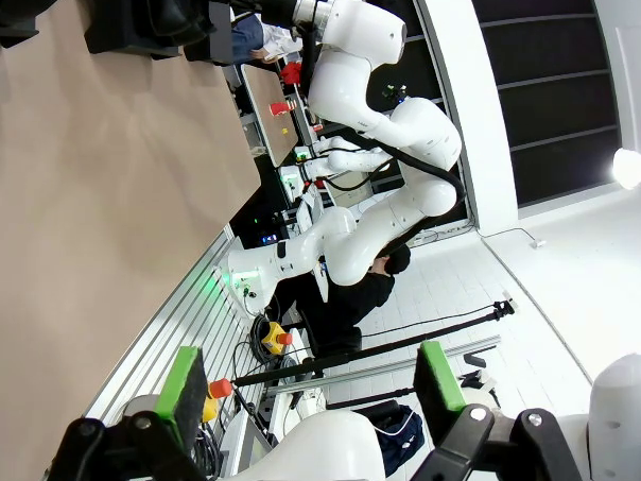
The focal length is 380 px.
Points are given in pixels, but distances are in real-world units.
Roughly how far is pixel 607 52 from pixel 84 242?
481.4 cm

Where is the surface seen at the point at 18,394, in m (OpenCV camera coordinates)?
(-0.265, 0.135, 0.243)

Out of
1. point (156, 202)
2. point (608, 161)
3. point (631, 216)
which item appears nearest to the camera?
point (156, 202)

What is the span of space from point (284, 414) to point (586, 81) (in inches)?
170.03

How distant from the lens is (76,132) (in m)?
0.413

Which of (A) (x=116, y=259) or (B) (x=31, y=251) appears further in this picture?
(A) (x=116, y=259)

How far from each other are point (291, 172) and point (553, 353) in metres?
2.153

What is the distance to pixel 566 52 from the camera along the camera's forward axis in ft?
10.331

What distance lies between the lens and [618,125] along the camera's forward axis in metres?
3.315

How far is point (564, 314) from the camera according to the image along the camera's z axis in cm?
250.4

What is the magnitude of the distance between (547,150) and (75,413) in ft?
14.371

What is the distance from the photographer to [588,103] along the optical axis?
3302 mm

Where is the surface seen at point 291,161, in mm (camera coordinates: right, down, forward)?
(-194, -525, 2532)

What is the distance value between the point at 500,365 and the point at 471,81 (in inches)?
103.90

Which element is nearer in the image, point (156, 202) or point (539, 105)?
point (156, 202)

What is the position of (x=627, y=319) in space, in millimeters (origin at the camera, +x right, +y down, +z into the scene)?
(2270, 567, 2150)

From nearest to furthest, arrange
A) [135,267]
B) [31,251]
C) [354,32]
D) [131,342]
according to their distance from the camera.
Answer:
[31,251] → [131,342] → [135,267] → [354,32]

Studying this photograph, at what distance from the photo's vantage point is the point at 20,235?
0.297m

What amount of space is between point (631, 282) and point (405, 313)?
6.623ft

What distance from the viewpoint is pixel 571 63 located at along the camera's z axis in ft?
10.431

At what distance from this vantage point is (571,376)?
6.689 feet

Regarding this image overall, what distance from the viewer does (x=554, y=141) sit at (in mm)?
3523
